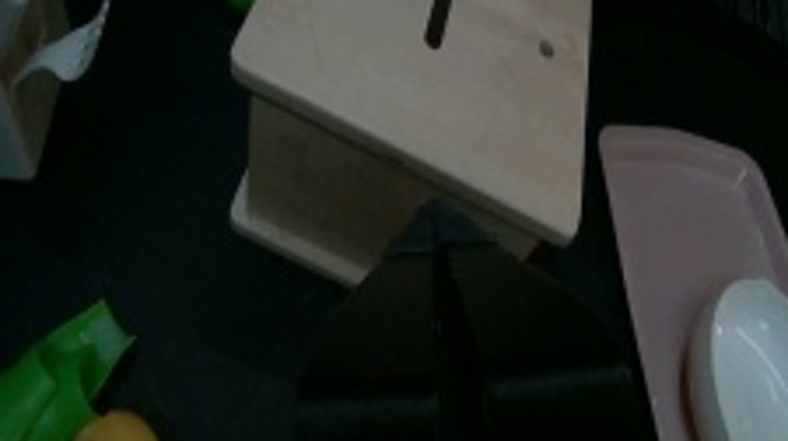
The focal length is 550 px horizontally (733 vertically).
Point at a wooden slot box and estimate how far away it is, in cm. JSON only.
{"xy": [411, 26], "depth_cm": 24.8}
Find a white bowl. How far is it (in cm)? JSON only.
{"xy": [786, 404], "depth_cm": 31.9}
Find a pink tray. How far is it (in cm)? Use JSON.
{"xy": [670, 362], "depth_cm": 32.8}
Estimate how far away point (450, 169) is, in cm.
21.9
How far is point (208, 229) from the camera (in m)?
0.30
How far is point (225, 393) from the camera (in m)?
0.26
